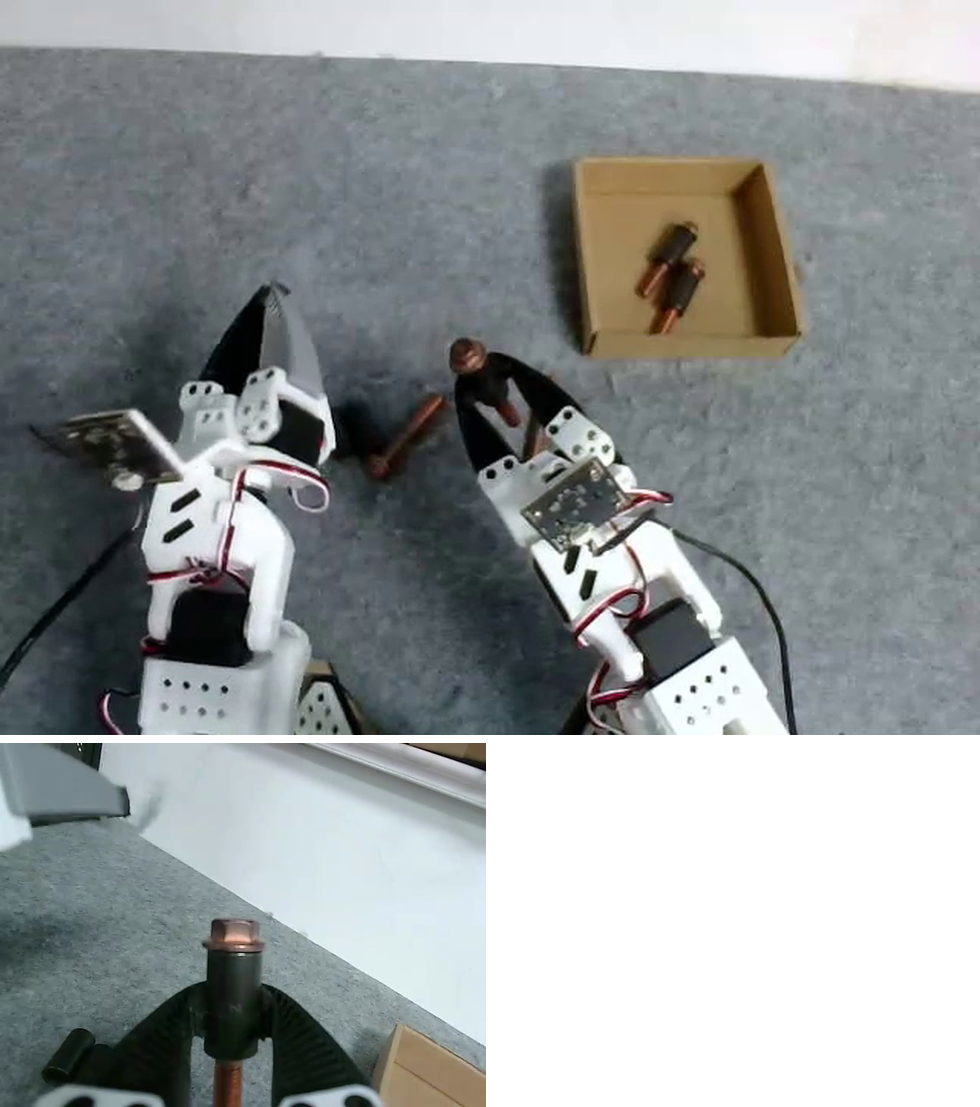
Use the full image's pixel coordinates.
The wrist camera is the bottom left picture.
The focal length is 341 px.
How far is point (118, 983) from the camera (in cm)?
30.4
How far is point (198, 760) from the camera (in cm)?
54.5
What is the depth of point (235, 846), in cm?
54.6
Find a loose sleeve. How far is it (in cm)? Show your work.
Pixel: (68, 1064)
Opposite edges: (58, 1049), (79, 1065)
Size in the image = sqrt((79 - 58)**2 + (1065 - 1049)**2) = 26 px
True size ~ 1.7 cm
Distance = focal length * true size / size in the image = 341 * 1.7 / 26 = 22.3 cm
